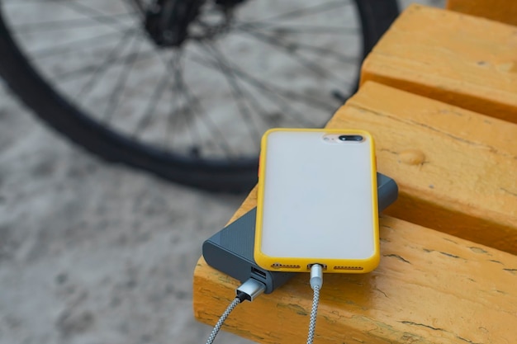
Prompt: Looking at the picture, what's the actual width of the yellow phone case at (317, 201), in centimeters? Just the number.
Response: 8.6

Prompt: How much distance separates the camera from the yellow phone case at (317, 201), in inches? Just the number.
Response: 30.5

